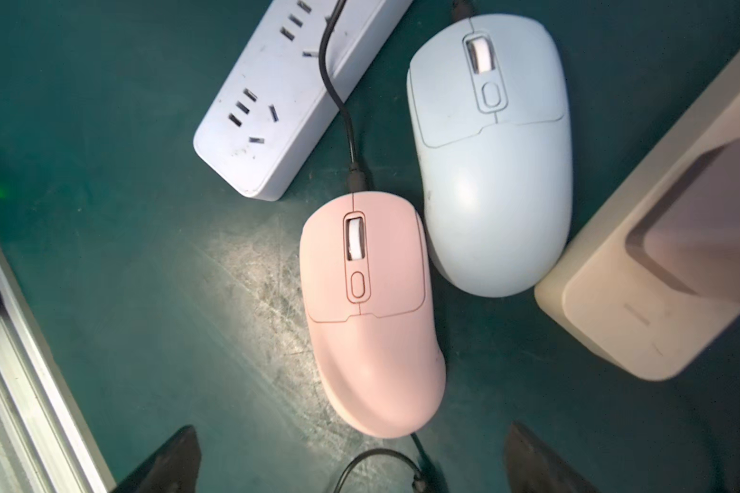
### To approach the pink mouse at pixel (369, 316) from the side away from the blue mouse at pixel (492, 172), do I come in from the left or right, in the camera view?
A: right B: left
B

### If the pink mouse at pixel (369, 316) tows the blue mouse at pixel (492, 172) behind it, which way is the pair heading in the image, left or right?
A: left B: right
A

